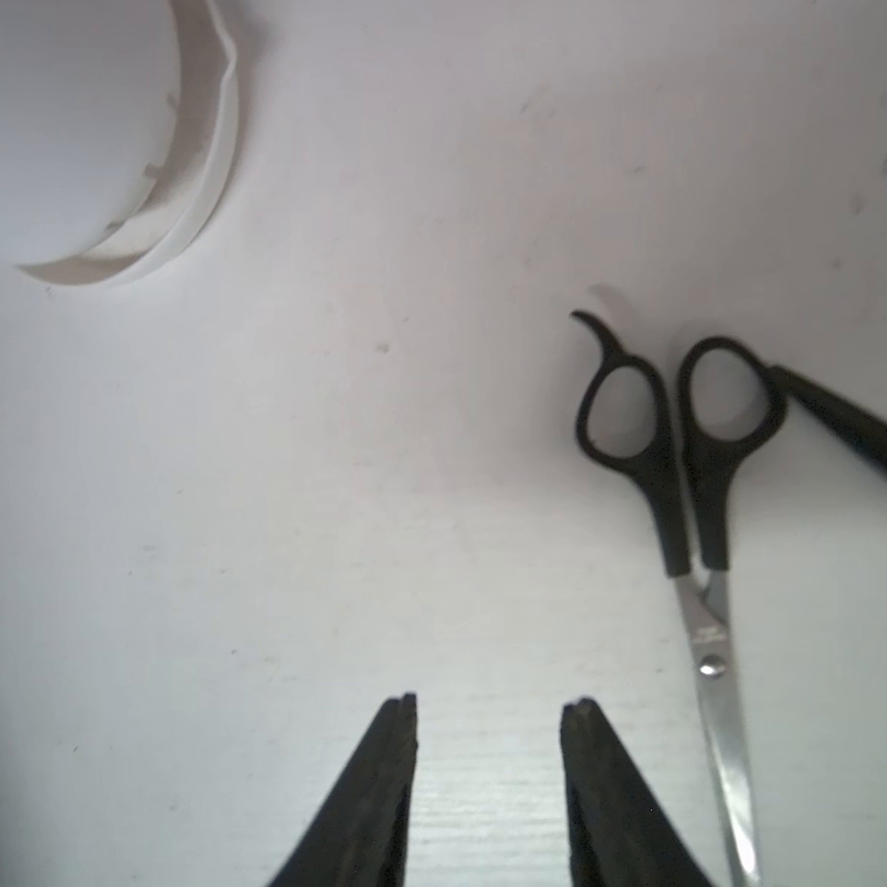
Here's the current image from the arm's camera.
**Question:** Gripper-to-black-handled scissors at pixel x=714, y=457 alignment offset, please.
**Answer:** Move 2.5 inches right and 0.9 inches up to align with the black-handled scissors at pixel x=714, y=457.

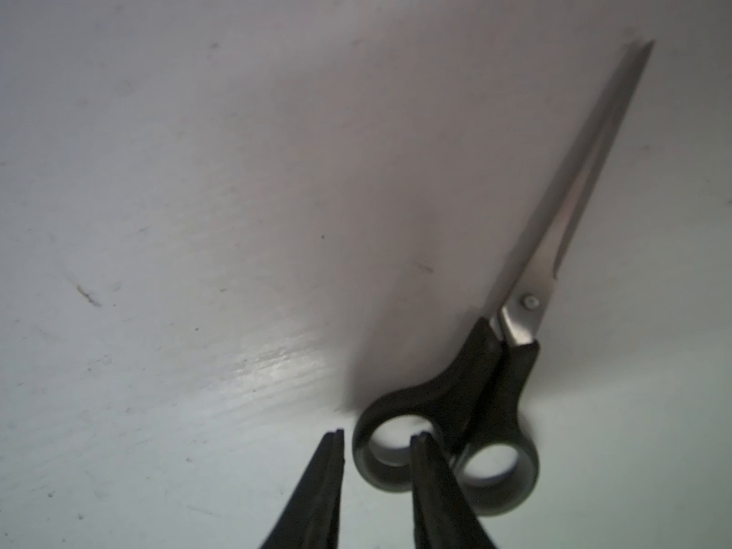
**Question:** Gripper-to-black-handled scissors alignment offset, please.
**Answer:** Move 1.2 inches right and 0.4 inches up to align with the black-handled scissors.

